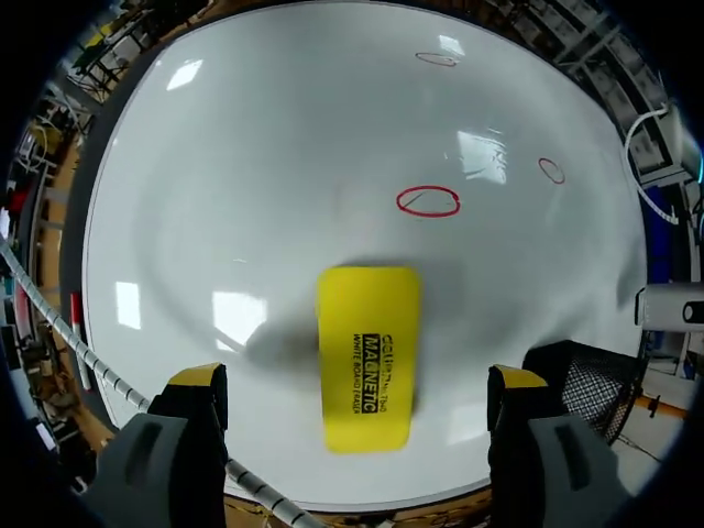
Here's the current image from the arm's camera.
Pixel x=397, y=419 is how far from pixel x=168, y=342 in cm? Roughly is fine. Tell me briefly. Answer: About 17 cm apart.
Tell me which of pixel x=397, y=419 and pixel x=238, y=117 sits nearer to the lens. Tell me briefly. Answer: Going with pixel x=397, y=419.
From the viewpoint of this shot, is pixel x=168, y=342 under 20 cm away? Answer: yep
